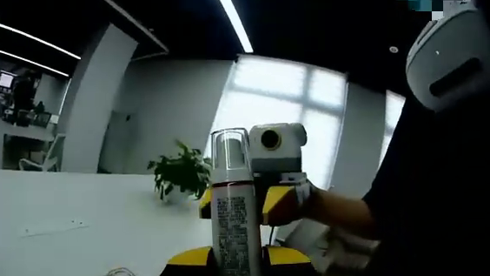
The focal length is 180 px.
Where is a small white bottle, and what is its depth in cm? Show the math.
Location: (235, 221)
Edges: (212, 221), (258, 218)
Apparent size = √((258 − 212)² + (221 − 218)²) = 46 px
Real size ≈ 2.7 cm
Depth = focal length × real size ÷ apparent size = 180 × 2.7 ÷ 46 = 10.6 cm
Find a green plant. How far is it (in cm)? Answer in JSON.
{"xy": [187, 171], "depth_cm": 97.8}
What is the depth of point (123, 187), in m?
0.977
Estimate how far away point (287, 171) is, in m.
0.224
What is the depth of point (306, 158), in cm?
236.0
